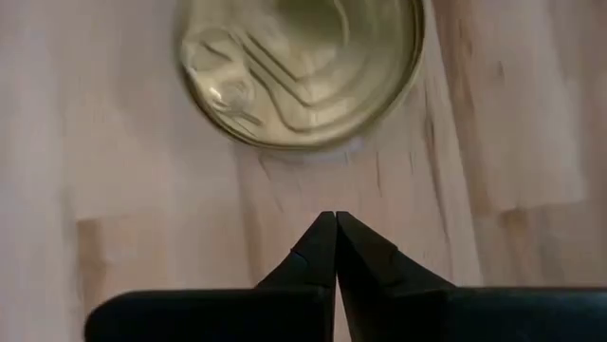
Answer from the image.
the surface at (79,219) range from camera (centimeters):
14.2
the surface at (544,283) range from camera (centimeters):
11.7
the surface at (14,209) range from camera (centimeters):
14.6
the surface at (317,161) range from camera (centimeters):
13.0
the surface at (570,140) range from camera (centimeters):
11.9
